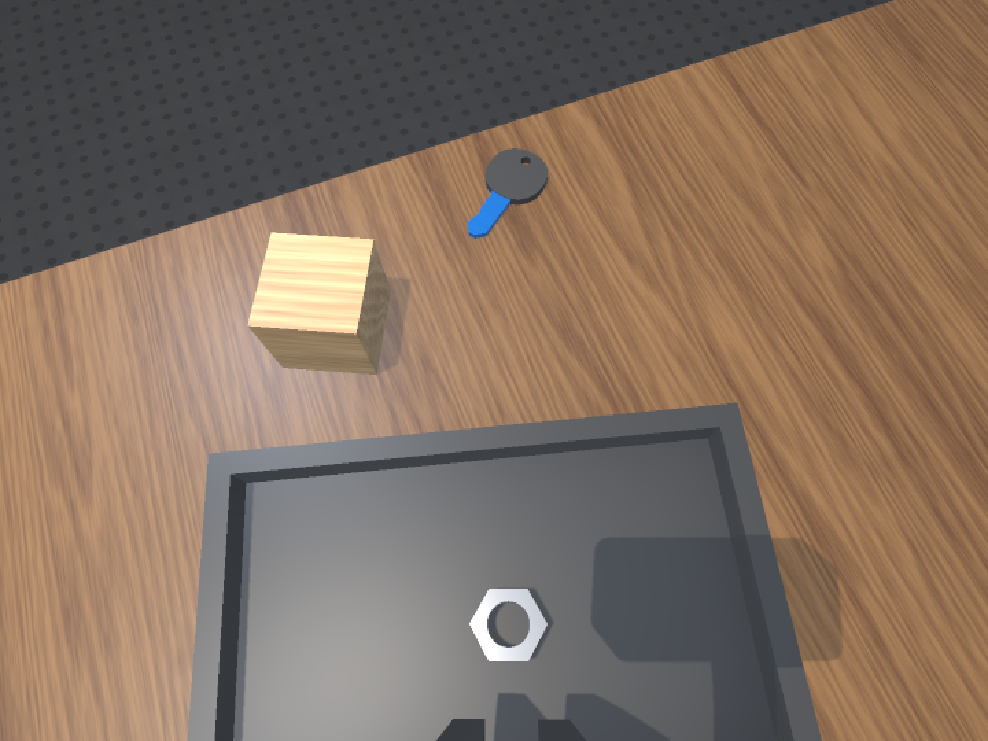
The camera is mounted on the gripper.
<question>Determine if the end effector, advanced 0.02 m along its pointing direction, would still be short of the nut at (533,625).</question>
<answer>yes</answer>
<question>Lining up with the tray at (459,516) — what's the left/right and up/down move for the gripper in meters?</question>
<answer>left: 0.02 m; up: 0.04 m</answer>
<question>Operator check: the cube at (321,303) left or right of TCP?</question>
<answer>left</answer>
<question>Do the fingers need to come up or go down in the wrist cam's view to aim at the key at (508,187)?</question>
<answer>up</answer>
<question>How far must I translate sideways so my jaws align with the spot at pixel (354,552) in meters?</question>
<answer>left: 0.05 m</answer>
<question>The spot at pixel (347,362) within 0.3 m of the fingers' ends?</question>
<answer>yes</answer>
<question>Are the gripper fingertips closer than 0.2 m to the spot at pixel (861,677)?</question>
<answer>yes</answer>
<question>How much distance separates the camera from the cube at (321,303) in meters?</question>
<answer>0.20 m</answer>
